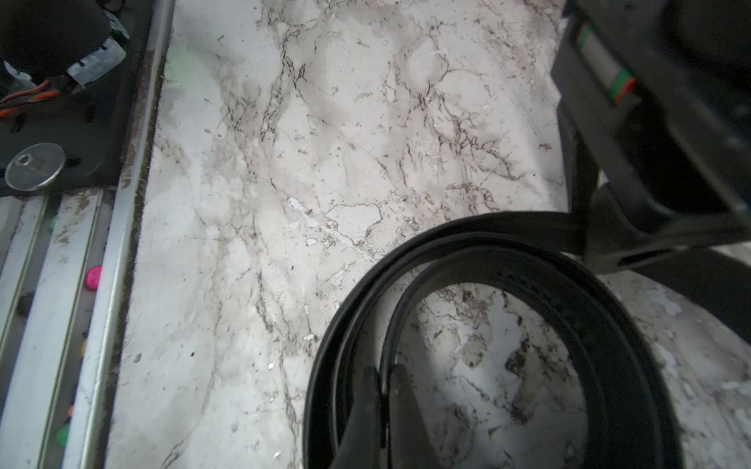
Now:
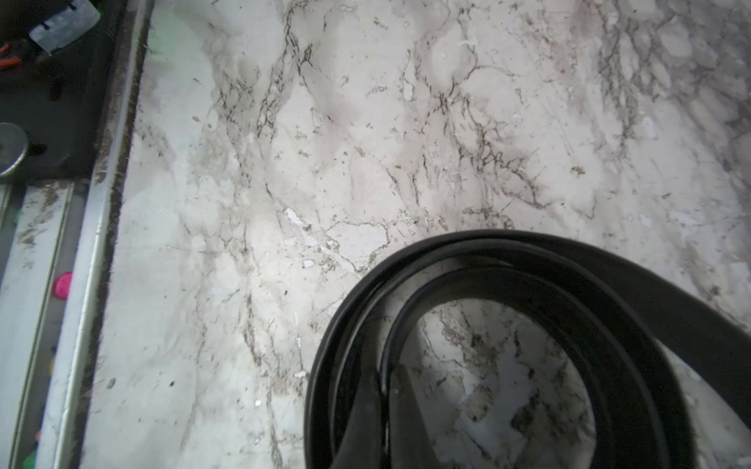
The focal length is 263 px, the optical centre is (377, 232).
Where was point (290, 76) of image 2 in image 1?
[287, 90]
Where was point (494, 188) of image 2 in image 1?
[472, 166]
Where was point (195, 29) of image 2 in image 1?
[204, 60]
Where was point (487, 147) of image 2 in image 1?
[463, 133]
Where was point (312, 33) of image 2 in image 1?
[305, 55]
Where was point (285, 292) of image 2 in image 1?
[292, 267]
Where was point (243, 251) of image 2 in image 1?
[253, 236]
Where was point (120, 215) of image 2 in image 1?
[143, 214]
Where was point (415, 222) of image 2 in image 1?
[404, 199]
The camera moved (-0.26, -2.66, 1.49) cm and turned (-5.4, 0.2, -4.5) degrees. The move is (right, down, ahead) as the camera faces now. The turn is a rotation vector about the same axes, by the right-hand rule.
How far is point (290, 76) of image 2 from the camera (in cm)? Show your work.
Same point in image 1: (287, 90)
Lens distortion: small, but non-square pixels can throw off triangulation
Estimated depth ≈ 16.4 cm
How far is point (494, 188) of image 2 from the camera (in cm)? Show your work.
Same point in image 1: (472, 166)
Lens distortion: small
Without the rotation = (472, 166) rotated by (5.4, -0.2, 4.5) degrees = (480, 147)
Parallax in y = 147 - 188 = -41 px
Pixels from centre = 147 - 232 = -85 px
Depth = (focal length * move down - pixels from centre * move ahead) / parallax = (263 * (-2.66) - (-85) * 1.49) / (-41) = (-699.58 - (-126.65)) / (-41) = -572.93 / (-41) = 14.0 cm
